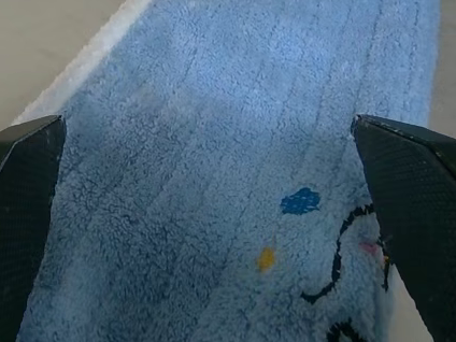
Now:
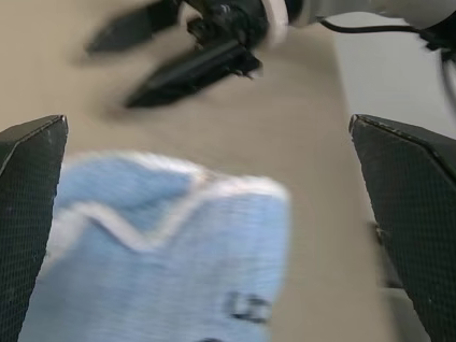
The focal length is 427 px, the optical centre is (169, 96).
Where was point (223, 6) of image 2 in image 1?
out of view
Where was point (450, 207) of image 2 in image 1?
on the gripper
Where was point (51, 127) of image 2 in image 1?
on the gripper
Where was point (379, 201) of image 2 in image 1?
on the gripper
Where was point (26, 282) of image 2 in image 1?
on the gripper
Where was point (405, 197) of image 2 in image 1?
on the gripper
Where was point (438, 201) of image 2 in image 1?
on the gripper
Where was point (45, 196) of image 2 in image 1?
on the gripper
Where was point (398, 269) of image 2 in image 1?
on the gripper
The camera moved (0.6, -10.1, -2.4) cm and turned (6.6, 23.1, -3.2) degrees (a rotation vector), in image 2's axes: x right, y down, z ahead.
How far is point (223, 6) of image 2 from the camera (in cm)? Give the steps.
Same point in image 1: out of view, so can't triangulate
Estimated depth ≈ 25.7 cm
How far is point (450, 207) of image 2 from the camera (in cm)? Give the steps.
Same point in image 1: it moves with the camera, so can't triangulate
Estimated depth ≈ 6.7 cm
